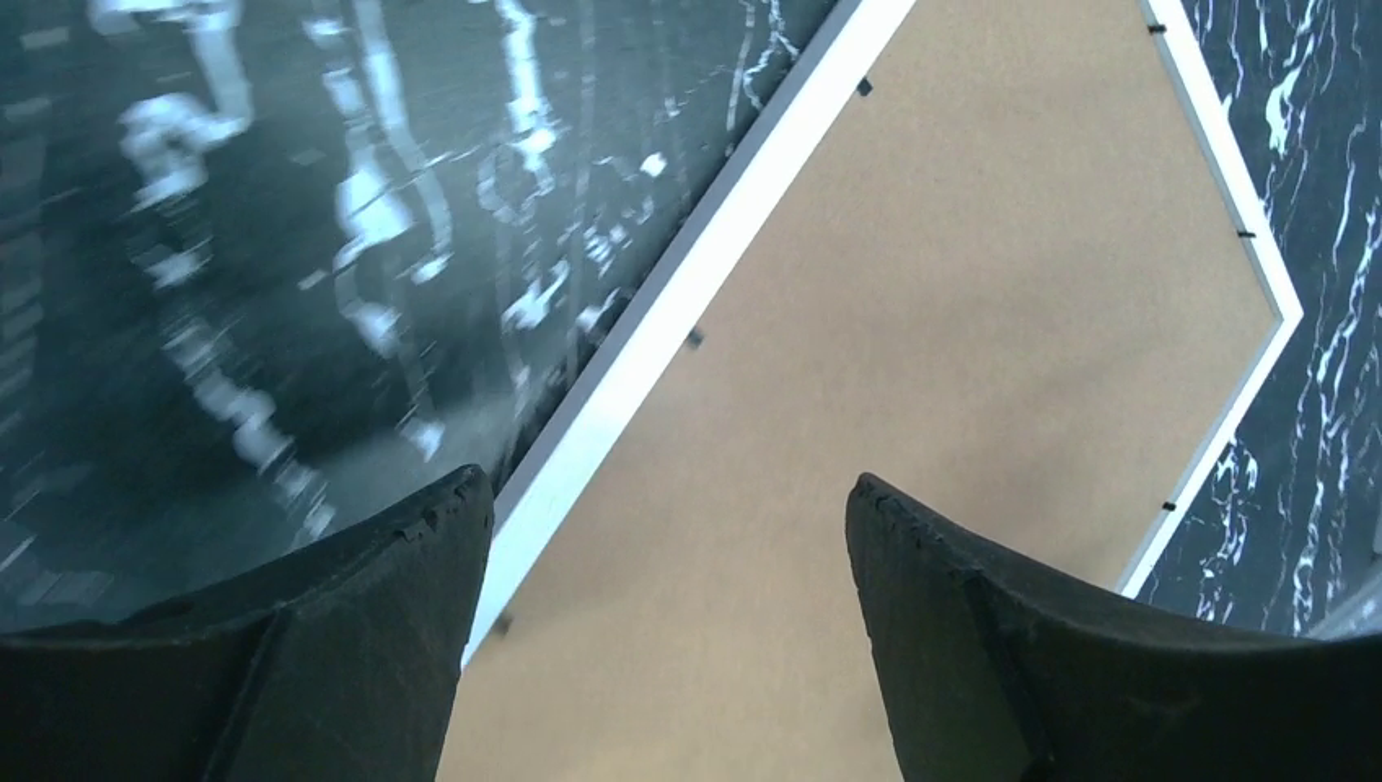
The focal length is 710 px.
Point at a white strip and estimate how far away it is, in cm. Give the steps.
Position in the image: (732, 212)
Edges: (635, 297), (688, 332)
Size in the image = √((688 − 635)² + (332 − 297)²) = 64 px
Actual size ≈ 2.0 cm
Depth = focal length × actual size ÷ size in the image = 710 × 2.0 ÷ 64 = 22.2 cm
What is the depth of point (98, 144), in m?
0.150
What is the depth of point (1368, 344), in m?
0.487
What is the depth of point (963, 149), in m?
0.257
